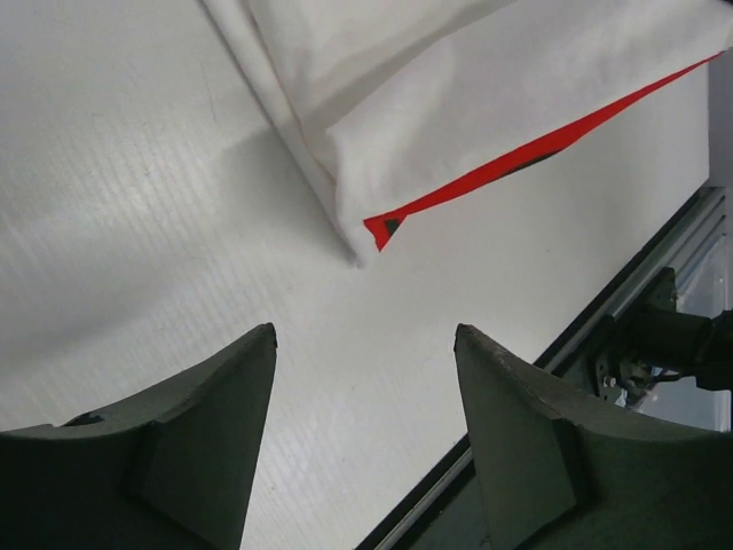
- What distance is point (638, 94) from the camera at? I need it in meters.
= 0.201
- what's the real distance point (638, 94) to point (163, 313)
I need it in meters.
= 0.233
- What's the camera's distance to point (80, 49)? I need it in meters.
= 0.163
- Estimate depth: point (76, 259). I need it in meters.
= 0.171
